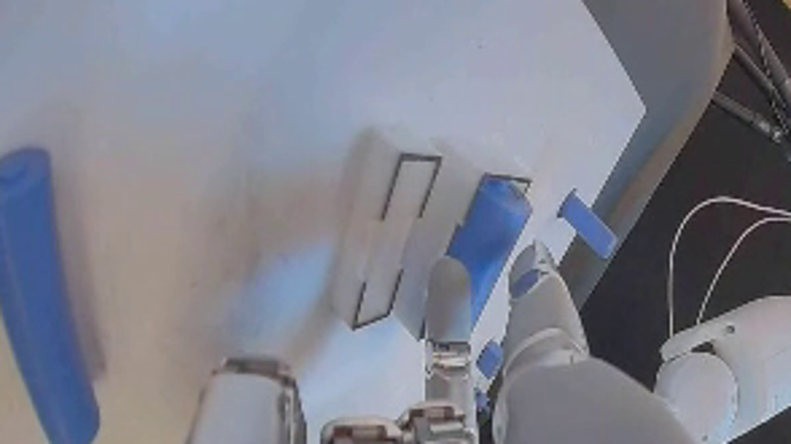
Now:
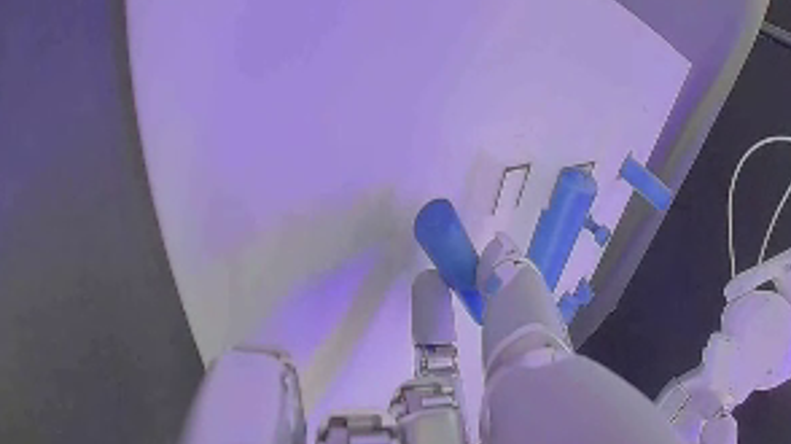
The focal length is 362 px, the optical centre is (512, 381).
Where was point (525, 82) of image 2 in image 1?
[447, 50]
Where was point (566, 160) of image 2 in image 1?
[492, 166]
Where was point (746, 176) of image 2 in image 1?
[689, 235]
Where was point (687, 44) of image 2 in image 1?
[646, 87]
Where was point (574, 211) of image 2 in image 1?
[499, 234]
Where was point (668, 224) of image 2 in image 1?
[607, 279]
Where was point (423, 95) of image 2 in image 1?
[289, 23]
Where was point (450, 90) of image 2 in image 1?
[333, 26]
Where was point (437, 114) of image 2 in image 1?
[310, 57]
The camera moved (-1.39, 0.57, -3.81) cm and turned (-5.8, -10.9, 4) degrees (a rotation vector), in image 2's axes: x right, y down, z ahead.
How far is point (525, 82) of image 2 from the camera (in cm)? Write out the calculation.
In image 1: (447, 50)
Lens distortion: too large to triangulate
Estimated depth: about 12.4 cm
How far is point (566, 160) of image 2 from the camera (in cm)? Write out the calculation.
In image 1: (492, 166)
Lens distortion: too large to triangulate
Estimated depth: about 19.0 cm
